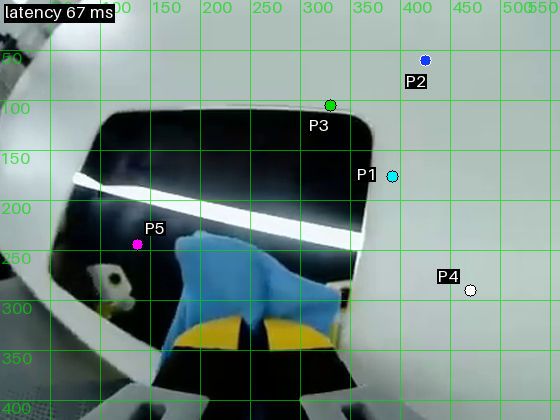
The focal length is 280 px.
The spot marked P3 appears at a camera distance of 167 mm.
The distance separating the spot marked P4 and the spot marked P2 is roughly 154 mm.
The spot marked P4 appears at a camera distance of 116 mm.
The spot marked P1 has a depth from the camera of 144 mm.
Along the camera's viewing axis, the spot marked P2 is 162 mm out.
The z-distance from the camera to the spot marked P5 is 161 mm.
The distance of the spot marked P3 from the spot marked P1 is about 61 mm.
